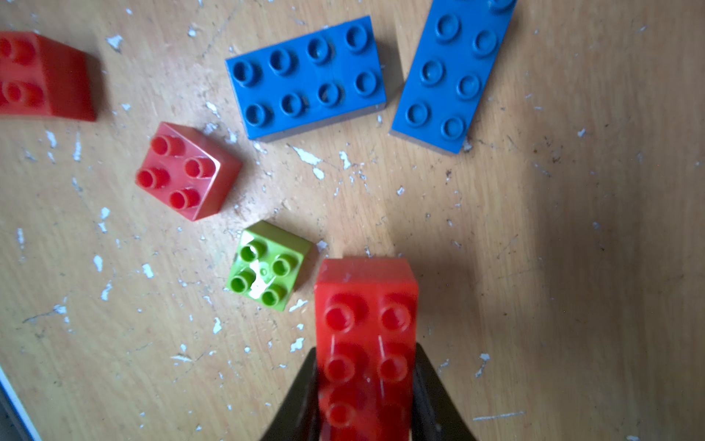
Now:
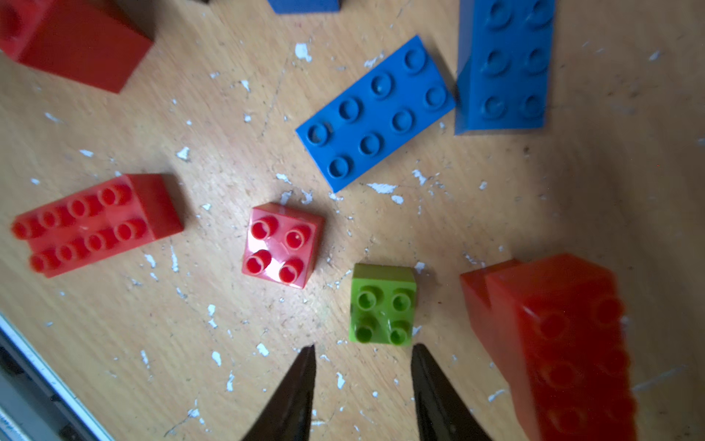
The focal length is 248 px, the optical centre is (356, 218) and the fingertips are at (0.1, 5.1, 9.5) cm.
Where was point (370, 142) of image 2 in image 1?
[294, 102]
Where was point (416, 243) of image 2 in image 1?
[325, 222]
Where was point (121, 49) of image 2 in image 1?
out of view
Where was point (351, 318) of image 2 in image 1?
[233, 266]
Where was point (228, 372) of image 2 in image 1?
[106, 281]
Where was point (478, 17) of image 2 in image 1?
[429, 23]
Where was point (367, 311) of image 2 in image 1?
[248, 265]
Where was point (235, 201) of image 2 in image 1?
[158, 112]
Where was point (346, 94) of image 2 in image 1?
[282, 45]
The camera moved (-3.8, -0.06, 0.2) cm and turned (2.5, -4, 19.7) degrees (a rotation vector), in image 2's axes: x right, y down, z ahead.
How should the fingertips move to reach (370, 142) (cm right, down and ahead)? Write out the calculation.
Match in image 1: (294, 102)
Lens distortion: small
With the camera's turn undone = (294, 102) rotated by (-2.5, 4, -19.7) degrees = (281, 140)
Shift in x = 281 - 370 = -89 px
Pixels from centre = 281 - 356 = -75 px
Depth = (focal length * move right - pixels from centre * move ahead) / shift = (248 * (-3.8) - (-75) * 0.2) / (-89) = (-942.4 - (-15)) / (-89) = -927.4 / (-89) = 10.4 cm
Right of the camera: about 0.6 cm
Down from the camera: about -3.0 cm
From the fingertips = (right, down, depth) - fingertips = (0.6, -3.0, 10.4) - (0.1, 5.1, 9.5) = (0.5, -8.1, 0.9) cm
Between the fingers? no
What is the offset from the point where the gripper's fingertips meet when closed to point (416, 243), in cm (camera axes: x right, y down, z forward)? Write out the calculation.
Match in image 1: (325, 222)
Lens distortion: small
With the camera's turn undone = (325, 222) rotated by (-2.5, 4, -19.7) degrees = (347, 240)
Shift in x = 347 - 416 = -69 px
Pixels from centre = 347 - 356 = -9 px
Depth = (focal length * move right - pixels from centre * move ahead) / shift = (248 * (-3.8) - (-9) * 0.2) / (-69) = (-942.4 - (-1.8)) / (-69) = -940.6 / (-69) = 13.6 cm
Right of the camera: about 3.3 cm
Down from the camera: about 1.2 cm
From the fingertips = (right, down, depth) - fingertips = (3.3, 1.2, 13.6) - (0.1, 5.1, 9.5) = (3.2, -3.9, 4.1) cm
Between the fingers? no
